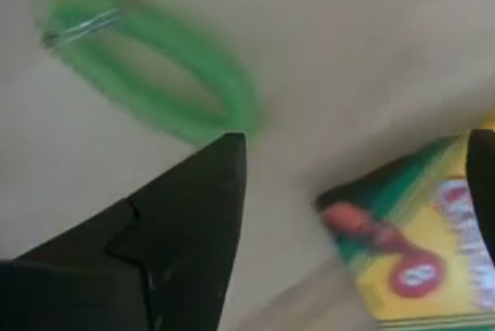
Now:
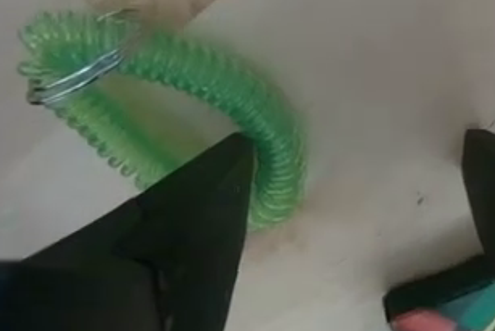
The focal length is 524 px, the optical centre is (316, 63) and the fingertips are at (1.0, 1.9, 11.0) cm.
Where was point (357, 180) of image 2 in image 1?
[299, 105]
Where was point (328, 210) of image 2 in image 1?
[275, 129]
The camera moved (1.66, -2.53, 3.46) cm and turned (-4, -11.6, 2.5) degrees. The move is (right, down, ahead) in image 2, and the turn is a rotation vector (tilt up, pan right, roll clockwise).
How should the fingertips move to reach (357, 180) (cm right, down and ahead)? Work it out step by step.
In image 1: (299, 105)
Lens distortion: small
With the camera's turn undone = (299, 105) rotated by (4, 11.6, -2.5) degrees = (407, 67)
Shift in y = 67 - 180 = -113 px
Pixels from centre = 67 - 63 = 4 px
Depth = (focal length * move down - pixels from centre * move ahead) / shift = (524 * (-2.53) - 4 * 3.46) / (-113) = (-1325.72 - 13.84) / (-113) = -1339.56 / (-113) = 11.9 cm
Right of the camera = (x - centre x) * depth / focal length = (357 - 316) * 11.9 / 524 = 0.9 cm
Down from the camera = (y - centre y) * depth / focal length = (180 - 63) * 11.9 / 524 = 2.7 cm
Offset = (right, down, depth) - fingertips = (0.9, 2.7, 11.9) - (1.0, 1.9, 11.0) = (-0.1, 0.8, 0.9) cm
Would the fingertips close on that exact spot? maybe
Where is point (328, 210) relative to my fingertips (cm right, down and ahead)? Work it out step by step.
In image 1: (275, 129)
Lens distortion: small
With the camera's turn undone = (275, 129) rotated by (4, 11.6, -2.5) degrees = (384, 92)
Shift in y = 92 - 210 = -118 px
Pixels from centre = 92 - 63 = 29 px
Depth = (focal length * move down - pixels from centre * move ahead) / shift = (524 * (-2.53) - 29 * 3.46) / (-118) = (-1325.72 - 100.34) / (-118) = -1426.06 / (-118) = 12.1 cm
Right of the camera = (x - centre x) * depth / focal length = (328 - 316) * 12.1 / 524 = 0.3 cm
Down from the camera = (y - centre y) * depth / focal length = (210 - 63) * 12.1 / 524 = 3.4 cm
Offset = (right, down, depth) - fingertips = (0.3, 3.4, 12.1) - (1.0, 1.9, 11.0) = (-0.7, 1.5, 1.1) cm
Would the fingertips close on that exact spot? no
